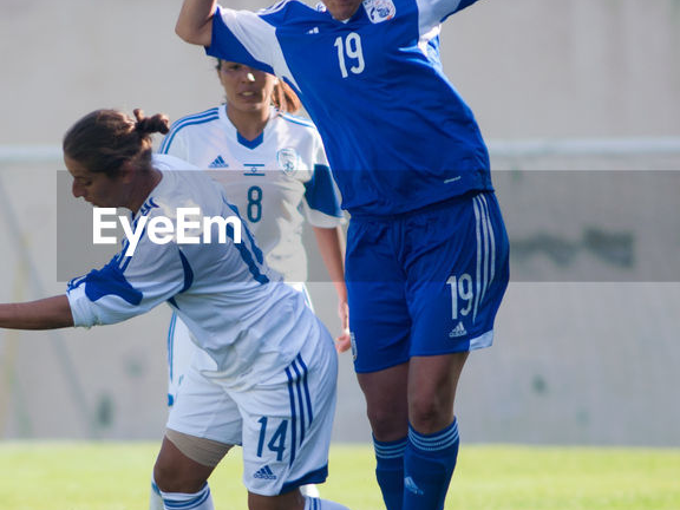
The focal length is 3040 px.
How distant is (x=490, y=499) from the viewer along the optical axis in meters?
17.3

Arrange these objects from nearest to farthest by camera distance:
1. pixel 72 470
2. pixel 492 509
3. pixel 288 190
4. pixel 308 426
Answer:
pixel 308 426 → pixel 288 190 → pixel 492 509 → pixel 72 470

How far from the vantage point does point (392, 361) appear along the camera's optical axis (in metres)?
9.56

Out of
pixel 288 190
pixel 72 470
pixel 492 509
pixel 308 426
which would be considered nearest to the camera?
pixel 308 426

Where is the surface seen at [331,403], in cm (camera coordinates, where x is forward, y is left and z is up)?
(876, 3, -43)

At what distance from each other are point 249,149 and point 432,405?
263 centimetres

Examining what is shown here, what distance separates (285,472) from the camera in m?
8.56

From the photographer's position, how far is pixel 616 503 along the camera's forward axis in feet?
56.1

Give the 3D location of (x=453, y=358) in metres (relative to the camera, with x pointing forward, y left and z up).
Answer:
(9.12, -0.34, -0.31)

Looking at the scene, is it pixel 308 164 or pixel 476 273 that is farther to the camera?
pixel 308 164

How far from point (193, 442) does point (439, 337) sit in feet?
2.62

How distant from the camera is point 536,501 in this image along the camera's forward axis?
56.6 ft

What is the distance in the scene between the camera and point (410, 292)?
30.6 ft

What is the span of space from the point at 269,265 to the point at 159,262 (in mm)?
2594

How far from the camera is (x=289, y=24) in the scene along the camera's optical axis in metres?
9.58

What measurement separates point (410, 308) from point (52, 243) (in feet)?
72.9

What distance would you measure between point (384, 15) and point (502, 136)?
24806 mm

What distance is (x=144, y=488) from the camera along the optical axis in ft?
61.3

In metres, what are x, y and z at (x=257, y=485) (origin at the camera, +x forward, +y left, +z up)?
(8.58, 0.23, -0.65)

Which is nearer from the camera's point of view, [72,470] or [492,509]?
[492,509]

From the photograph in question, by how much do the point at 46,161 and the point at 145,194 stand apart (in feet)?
74.0

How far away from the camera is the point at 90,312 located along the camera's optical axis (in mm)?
8186
